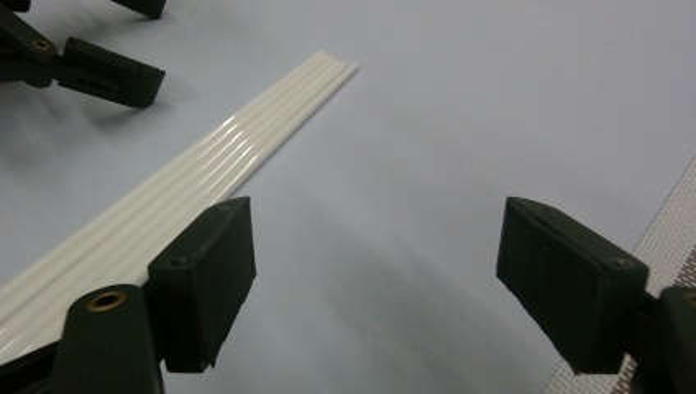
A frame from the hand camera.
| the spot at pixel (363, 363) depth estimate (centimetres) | 11.9 |
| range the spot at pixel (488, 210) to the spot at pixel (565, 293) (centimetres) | 7.5 |
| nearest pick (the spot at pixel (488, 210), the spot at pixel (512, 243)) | spot at pixel (512, 243) |
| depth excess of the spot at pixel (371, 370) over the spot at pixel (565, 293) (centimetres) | 4.6 |
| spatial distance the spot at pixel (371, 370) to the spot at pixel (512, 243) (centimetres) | 6.4 |
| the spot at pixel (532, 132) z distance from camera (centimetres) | 16.3 |
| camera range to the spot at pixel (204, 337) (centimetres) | 6.7 |
